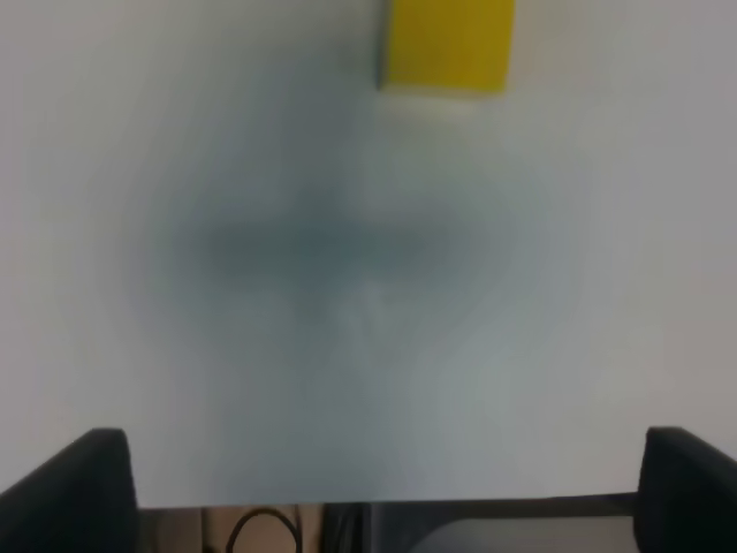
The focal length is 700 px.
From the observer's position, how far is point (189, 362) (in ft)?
0.931

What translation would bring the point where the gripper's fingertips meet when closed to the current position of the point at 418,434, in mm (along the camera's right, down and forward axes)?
(15, 35, 173)

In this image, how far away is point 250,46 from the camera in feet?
0.870

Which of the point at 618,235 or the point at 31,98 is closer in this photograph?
the point at 31,98

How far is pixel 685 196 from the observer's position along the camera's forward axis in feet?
0.943

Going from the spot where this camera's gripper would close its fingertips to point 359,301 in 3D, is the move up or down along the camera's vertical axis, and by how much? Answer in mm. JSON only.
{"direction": "up", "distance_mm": 22}

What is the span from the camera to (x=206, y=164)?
27.1 cm

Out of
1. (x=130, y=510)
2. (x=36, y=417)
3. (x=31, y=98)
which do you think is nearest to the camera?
(x=130, y=510)

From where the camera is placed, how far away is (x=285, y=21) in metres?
0.265

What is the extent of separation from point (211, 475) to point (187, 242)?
0.321 ft

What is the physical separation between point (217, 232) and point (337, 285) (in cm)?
5.2

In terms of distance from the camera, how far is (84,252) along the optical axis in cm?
27.3

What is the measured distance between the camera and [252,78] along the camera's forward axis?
26.7cm

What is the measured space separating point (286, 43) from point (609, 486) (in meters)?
0.229

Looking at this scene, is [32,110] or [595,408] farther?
[595,408]

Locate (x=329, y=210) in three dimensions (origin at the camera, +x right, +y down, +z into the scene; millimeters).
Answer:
(-18, -28, 278)

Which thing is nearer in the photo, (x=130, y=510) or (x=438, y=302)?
(x=130, y=510)

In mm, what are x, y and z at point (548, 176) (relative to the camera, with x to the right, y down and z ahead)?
(70, -42, 282)

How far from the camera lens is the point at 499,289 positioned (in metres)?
0.288

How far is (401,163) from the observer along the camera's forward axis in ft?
0.907

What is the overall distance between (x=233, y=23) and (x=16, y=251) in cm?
12.0

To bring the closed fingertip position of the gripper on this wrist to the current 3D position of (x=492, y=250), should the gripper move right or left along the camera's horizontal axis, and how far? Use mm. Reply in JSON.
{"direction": "right", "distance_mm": 45}

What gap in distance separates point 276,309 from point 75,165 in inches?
3.69

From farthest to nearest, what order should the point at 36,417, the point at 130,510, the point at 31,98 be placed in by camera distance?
the point at 36,417
the point at 31,98
the point at 130,510

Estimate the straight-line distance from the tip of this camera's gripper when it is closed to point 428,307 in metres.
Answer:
0.166

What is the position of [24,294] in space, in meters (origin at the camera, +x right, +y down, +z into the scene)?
(-0.136, 0.005, 0.274)

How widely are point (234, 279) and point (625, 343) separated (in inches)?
6.51
